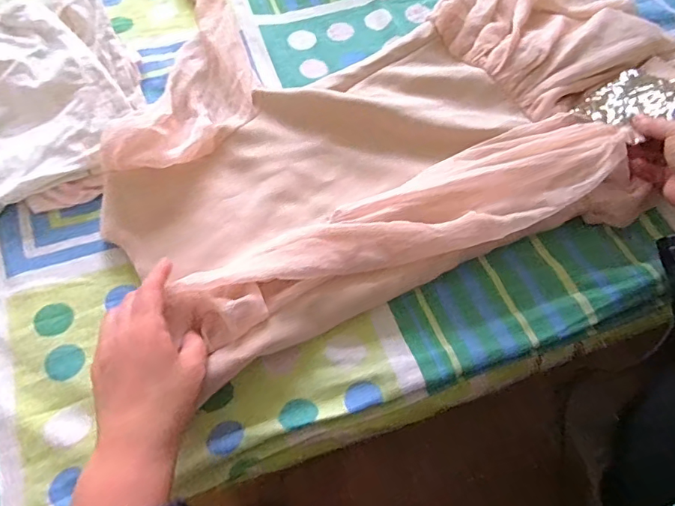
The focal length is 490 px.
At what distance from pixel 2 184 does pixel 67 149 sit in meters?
0.069

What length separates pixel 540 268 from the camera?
1.609 feet

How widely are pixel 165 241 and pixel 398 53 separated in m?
0.350

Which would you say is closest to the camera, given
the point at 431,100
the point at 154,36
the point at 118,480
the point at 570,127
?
the point at 118,480

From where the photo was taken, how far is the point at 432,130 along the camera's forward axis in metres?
0.547

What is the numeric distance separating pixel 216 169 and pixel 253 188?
0.047 metres

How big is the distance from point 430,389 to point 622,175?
0.286 m

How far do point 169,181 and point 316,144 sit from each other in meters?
0.158

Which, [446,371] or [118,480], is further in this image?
[446,371]

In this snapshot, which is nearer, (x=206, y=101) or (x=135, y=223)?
(x=135, y=223)

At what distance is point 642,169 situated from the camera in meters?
0.475

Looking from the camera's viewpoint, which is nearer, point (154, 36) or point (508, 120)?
point (508, 120)

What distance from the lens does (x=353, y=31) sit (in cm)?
64.0

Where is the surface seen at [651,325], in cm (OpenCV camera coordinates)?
(31.4, 7.3, 47.4)

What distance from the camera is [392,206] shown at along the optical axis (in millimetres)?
485

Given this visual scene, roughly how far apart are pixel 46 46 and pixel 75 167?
0.154m

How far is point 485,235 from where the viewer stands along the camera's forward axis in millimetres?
460

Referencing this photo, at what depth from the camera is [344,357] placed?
0.467 m

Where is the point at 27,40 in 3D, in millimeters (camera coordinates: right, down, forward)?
(-345, -238, 569)

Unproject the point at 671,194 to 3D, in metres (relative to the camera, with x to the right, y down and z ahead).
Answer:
(0.321, -0.056, 0.443)

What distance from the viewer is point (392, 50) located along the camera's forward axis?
0.595 m

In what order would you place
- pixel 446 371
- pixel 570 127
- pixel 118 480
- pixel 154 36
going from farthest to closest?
1. pixel 154 36
2. pixel 570 127
3. pixel 446 371
4. pixel 118 480

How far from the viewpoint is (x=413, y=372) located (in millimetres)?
451
